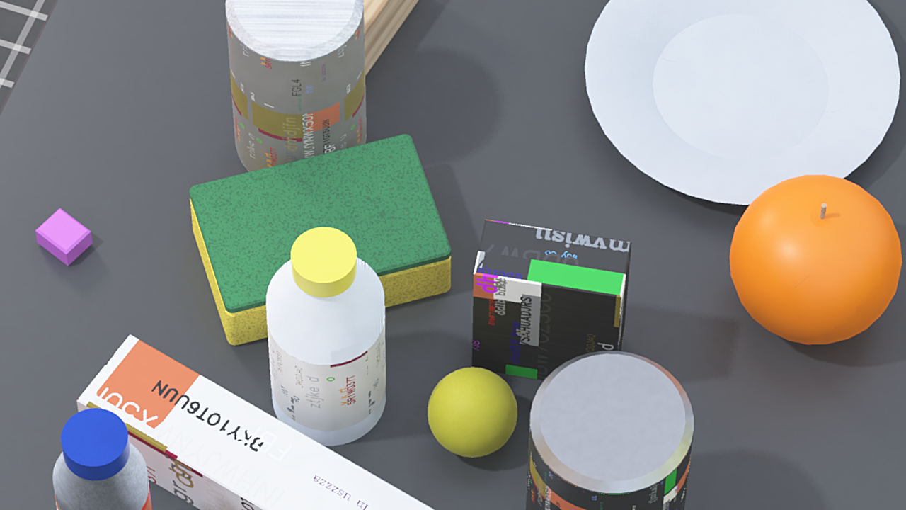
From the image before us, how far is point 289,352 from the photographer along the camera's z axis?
72.46 inches

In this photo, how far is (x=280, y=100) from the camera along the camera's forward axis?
1909mm

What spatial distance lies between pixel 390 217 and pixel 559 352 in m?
0.108

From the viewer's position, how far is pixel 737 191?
196.6cm

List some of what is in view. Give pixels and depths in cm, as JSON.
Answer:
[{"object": "plate", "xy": [742, 90], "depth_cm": 201.1}]

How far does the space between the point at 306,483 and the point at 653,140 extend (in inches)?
10.72

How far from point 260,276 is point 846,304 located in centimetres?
28.2

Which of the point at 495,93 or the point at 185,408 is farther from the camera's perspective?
the point at 495,93

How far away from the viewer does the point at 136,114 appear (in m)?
2.006

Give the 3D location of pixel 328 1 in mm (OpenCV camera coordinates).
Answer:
(-60, -121, 1894)

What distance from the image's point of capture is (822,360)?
1932 mm

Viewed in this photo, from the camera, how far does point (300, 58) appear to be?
1.880m

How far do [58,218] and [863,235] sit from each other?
0.396 metres

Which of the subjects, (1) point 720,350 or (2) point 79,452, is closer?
(2) point 79,452

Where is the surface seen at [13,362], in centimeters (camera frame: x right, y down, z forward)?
(-21.3, 5.2, 192.8)

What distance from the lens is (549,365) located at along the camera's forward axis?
1911mm

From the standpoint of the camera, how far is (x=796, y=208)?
6.199 feet
